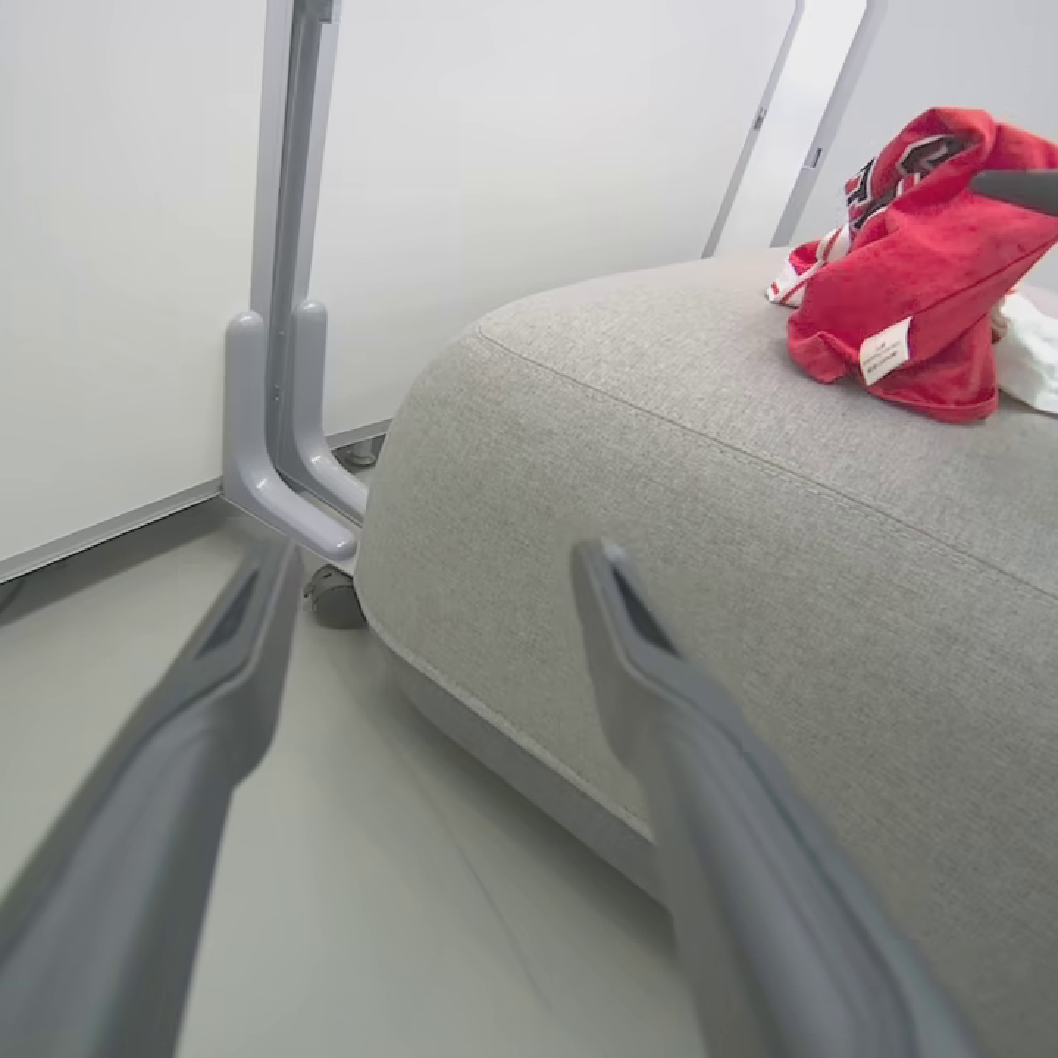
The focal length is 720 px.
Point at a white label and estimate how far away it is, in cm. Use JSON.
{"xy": [882, 351], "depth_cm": 34.2}
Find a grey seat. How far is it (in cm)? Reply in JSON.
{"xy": [841, 617], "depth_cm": 30.7}
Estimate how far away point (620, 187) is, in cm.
105.2
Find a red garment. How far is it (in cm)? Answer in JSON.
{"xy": [916, 265], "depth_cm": 33.5}
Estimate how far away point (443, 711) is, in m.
0.499
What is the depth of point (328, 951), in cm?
43.1
